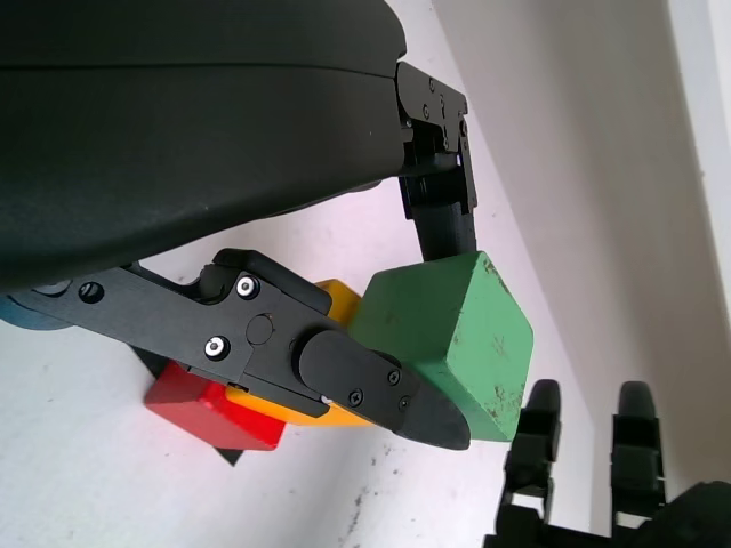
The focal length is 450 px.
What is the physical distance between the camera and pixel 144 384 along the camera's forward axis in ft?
0.677

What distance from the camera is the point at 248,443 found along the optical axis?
206 mm

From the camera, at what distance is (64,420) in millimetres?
177

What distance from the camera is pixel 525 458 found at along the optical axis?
232mm

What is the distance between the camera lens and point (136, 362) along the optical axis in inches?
8.04

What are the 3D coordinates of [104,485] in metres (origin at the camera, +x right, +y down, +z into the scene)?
(-0.109, 0.090, 0.185)

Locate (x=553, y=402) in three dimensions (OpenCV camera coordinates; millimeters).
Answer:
(104, 73, 246)

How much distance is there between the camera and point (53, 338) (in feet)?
0.584

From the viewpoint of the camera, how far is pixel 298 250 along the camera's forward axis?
0.285 metres

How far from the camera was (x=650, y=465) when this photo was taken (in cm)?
20.8

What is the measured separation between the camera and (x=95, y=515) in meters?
0.181

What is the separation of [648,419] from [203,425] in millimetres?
216

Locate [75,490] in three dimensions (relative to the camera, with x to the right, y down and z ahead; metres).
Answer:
(-0.115, 0.088, 0.177)
